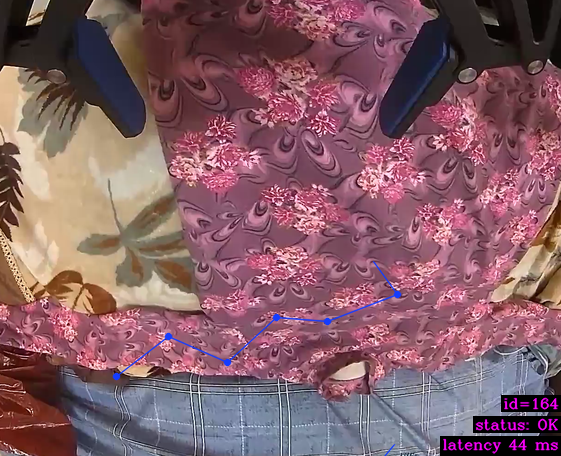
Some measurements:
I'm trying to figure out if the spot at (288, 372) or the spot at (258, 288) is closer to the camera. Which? spot at (258, 288)
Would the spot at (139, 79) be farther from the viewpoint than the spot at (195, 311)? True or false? false
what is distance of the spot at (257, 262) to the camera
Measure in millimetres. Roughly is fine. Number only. 270
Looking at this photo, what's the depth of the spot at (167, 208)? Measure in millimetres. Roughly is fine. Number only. 234
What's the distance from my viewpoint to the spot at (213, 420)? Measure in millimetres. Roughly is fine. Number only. 407
